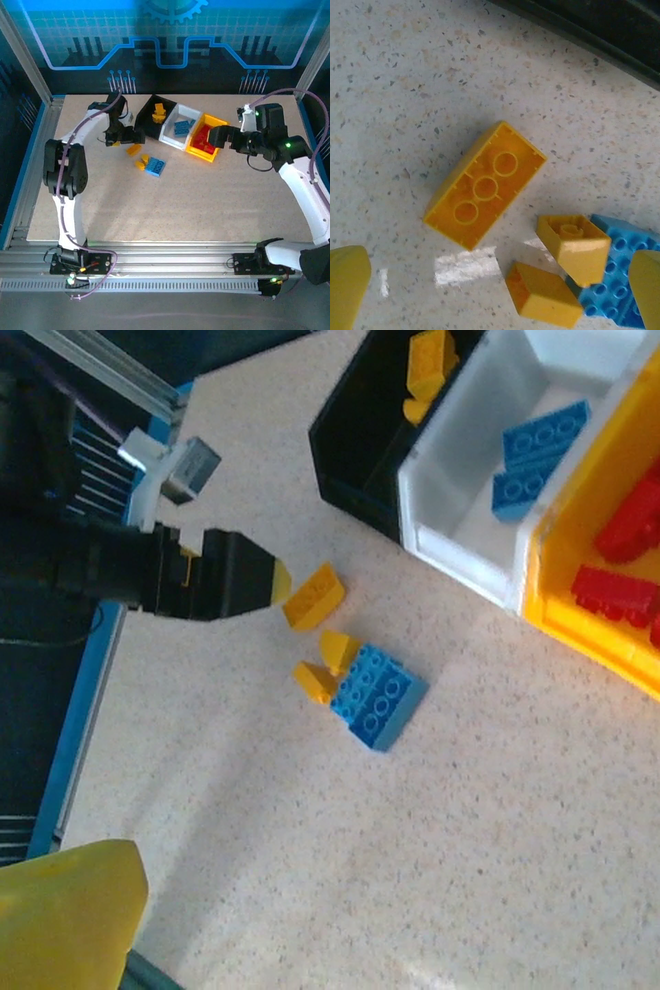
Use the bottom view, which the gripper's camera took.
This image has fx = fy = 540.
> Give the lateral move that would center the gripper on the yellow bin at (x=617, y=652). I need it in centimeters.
right by 12.5cm
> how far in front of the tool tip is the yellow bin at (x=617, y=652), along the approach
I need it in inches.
8.5in
